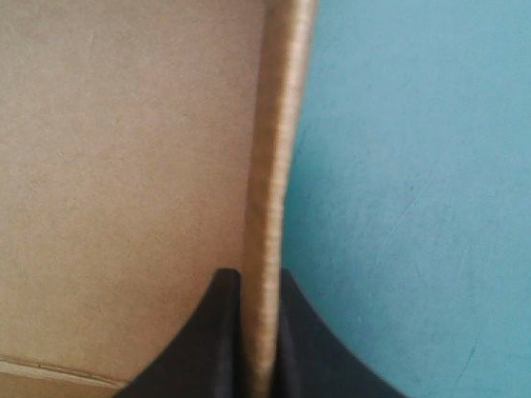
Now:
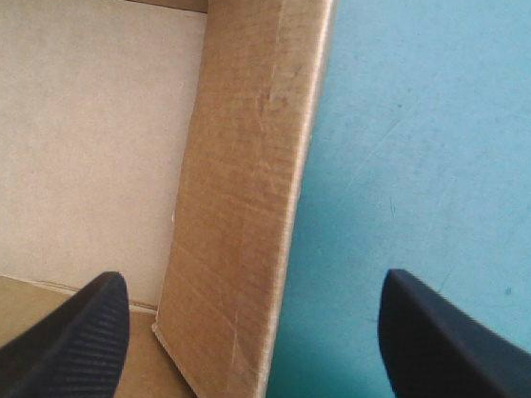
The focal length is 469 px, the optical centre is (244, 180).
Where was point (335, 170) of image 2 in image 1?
[365, 246]
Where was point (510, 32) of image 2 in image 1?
[494, 122]
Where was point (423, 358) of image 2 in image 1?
on the gripper
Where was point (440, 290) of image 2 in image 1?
[474, 348]
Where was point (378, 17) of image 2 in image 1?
[383, 120]
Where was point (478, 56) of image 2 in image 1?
[470, 143]
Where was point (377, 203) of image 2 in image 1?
[405, 271]
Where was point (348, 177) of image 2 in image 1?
[377, 250]
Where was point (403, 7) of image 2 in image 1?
[403, 110]
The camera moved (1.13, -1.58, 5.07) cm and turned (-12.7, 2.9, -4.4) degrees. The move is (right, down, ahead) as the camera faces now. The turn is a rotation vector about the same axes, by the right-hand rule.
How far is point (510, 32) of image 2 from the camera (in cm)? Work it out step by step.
Same point in image 1: (494, 122)
Lens distortion: small
Corrected for the turn = (494, 122) rotated by (12.7, -2.9, 4.4) degrees = (483, 34)
Parallax in x = 483 − 510 = -27 px
Pixels from centre = 483 − 244 = 239 px
Depth = (focal length × move right − pixels from centre × move ahead) / parallax = (469 × 1.13 − 239 × 5.07) / (-27) = (529.97 − 1211.73) / (-27) = -681.76 / (-27) = 25.3 cm
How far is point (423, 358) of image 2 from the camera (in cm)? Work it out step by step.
Same point in image 1: it moves with the camera, so can't triangulate
Estimated depth ≈ 9.6 cm
